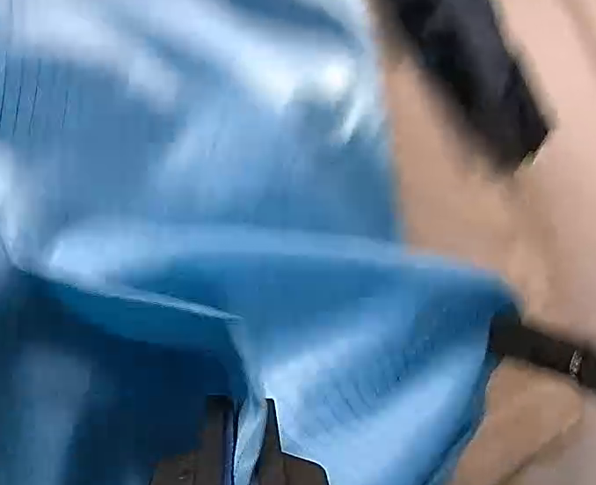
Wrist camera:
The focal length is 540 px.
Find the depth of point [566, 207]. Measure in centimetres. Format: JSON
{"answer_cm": 113.5}
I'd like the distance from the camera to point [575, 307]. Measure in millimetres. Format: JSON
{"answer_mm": 1087}
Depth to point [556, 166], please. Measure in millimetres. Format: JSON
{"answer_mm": 1162}
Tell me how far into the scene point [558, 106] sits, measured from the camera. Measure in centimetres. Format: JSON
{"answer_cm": 117.0}
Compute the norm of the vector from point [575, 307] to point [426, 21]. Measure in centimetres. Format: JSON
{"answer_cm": 90.5}
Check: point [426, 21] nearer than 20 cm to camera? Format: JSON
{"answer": false}
